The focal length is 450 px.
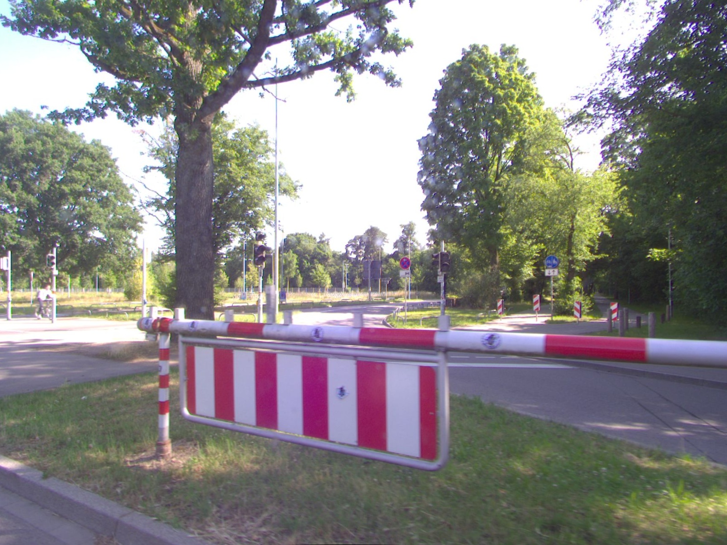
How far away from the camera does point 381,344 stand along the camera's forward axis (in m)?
13.9

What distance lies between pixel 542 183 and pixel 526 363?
20288 millimetres

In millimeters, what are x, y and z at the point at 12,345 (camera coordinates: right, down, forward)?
(-8881, 1782, 10835)

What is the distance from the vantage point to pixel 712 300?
13792 mm

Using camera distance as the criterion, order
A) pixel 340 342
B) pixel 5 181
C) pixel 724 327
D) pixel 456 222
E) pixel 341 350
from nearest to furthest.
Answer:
pixel 341 350 < pixel 340 342 < pixel 724 327 < pixel 456 222 < pixel 5 181

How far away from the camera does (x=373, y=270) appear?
177 feet

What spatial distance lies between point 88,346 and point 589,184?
22664 mm

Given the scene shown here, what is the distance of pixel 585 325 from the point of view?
68.8ft

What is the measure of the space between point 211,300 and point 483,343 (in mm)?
8769

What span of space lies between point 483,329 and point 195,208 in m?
13.8

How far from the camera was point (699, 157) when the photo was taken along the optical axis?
34.0 feet

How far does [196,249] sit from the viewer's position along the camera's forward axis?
10.2 meters

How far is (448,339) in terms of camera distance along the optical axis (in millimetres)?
15974

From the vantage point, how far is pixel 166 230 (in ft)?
89.6

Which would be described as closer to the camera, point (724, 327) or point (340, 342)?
point (340, 342)

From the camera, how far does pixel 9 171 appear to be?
40.5 meters

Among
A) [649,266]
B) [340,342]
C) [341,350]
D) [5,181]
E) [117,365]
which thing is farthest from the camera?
[5,181]

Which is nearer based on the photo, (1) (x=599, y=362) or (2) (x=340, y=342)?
(1) (x=599, y=362)

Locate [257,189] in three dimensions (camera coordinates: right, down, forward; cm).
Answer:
(-652, -490, 2714)

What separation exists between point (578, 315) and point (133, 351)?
62.9ft

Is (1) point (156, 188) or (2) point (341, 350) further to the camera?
(1) point (156, 188)

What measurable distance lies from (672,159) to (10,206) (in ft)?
202

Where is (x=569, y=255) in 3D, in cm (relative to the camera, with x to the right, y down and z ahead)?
(1192, -92, 2660)
